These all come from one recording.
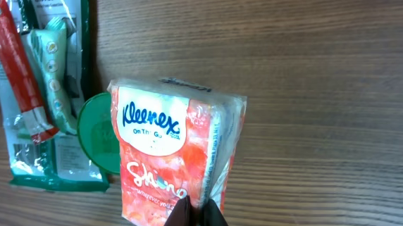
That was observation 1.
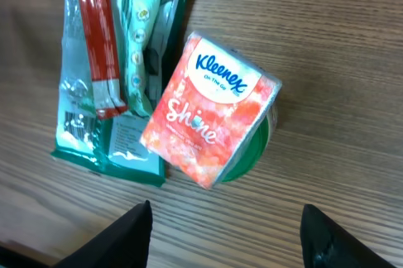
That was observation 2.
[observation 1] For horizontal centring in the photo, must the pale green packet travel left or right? Right
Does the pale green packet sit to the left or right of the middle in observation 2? Left
